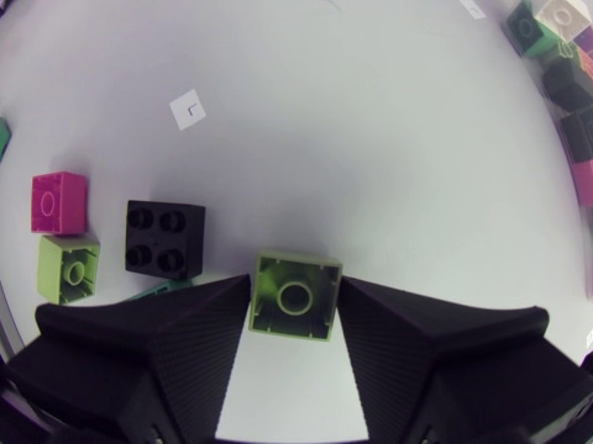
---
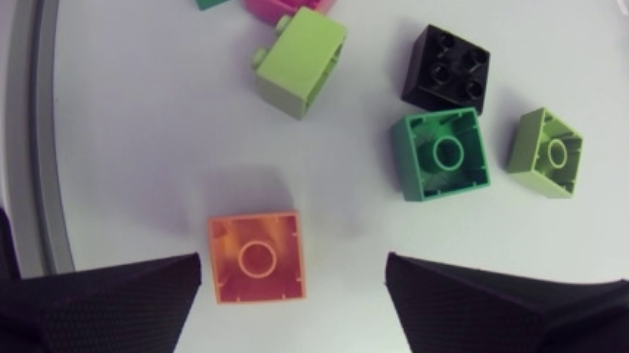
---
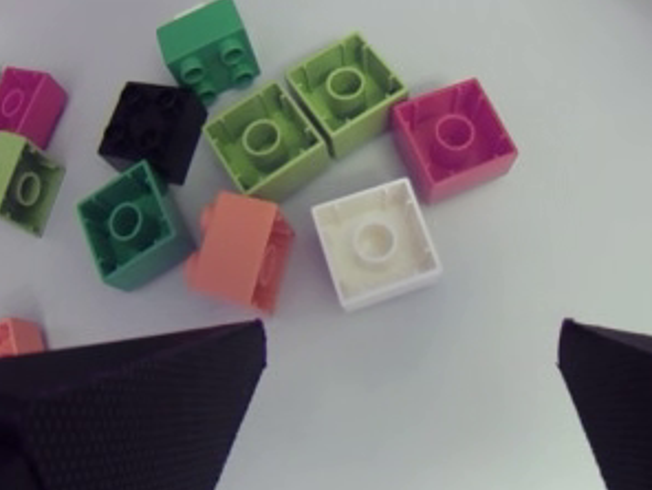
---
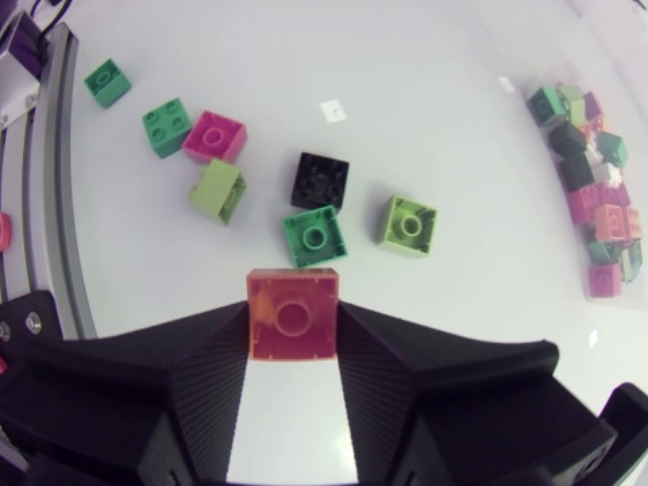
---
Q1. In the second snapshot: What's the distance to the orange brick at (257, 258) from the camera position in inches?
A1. Roughly 4.5 inches.

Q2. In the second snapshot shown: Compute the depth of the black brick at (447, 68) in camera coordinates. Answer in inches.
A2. Roughly 4.8 inches.

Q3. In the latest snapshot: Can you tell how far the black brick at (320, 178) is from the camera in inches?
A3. Roughly 7.3 inches.

